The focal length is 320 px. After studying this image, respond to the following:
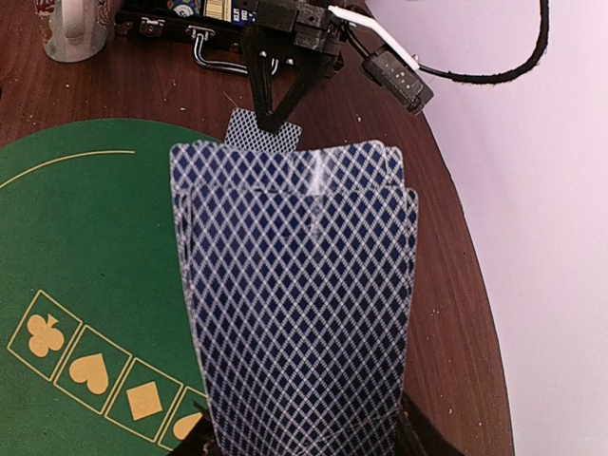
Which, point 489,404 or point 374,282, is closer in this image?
point 374,282

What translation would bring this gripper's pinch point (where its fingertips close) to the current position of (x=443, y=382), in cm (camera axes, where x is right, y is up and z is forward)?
(16.9, -14.4, 25.9)

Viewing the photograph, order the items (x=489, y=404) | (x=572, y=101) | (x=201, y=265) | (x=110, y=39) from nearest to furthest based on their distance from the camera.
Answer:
(x=201, y=265) < (x=110, y=39) < (x=572, y=101) < (x=489, y=404)

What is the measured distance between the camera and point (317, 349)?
68 millimetres

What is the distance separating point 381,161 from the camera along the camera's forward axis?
74mm

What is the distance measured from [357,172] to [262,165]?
0.022 m

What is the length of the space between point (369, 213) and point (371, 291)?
0.017 meters

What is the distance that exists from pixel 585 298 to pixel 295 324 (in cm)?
47.9

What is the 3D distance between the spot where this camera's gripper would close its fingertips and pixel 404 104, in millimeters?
189

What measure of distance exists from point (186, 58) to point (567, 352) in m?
0.647

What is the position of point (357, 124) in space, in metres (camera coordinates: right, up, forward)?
(0.067, 0.136, 0.419)

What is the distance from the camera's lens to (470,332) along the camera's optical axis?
0.406 meters

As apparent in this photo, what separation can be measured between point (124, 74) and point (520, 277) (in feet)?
1.914

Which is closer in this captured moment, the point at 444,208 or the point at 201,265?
the point at 201,265

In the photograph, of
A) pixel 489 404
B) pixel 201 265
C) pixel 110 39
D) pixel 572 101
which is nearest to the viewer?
pixel 201 265

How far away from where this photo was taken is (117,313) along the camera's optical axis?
0.682 feet

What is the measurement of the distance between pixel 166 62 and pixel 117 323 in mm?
271

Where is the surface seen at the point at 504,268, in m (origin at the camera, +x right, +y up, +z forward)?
(0.307, -0.067, 0.438)

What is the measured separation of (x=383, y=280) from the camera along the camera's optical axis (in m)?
0.071

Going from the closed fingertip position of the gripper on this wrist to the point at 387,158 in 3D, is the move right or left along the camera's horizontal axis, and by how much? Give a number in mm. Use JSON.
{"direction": "right", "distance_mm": 17}

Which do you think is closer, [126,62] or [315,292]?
[315,292]

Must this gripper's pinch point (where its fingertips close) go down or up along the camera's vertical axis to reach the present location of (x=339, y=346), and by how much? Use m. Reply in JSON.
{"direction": "up", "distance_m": 0.028}

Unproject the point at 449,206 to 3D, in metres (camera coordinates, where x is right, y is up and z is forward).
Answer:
(0.221, 0.029, 0.472)

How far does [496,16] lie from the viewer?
0.391 metres

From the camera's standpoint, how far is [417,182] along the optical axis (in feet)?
1.463

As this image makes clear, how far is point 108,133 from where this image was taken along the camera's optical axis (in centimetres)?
24.5

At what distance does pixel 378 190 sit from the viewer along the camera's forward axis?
0.234 feet
